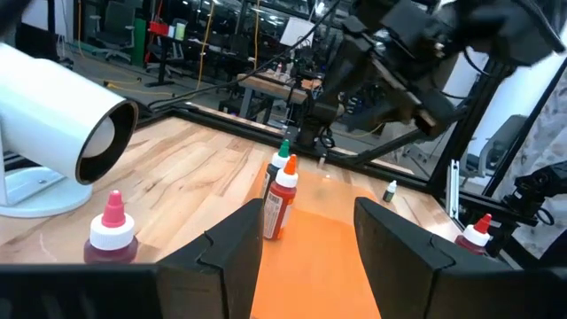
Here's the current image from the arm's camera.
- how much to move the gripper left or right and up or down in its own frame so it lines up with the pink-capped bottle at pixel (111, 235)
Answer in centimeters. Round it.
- It's 13 centimeters left and 6 centimeters down.
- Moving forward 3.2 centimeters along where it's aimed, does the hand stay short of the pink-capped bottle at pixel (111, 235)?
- yes
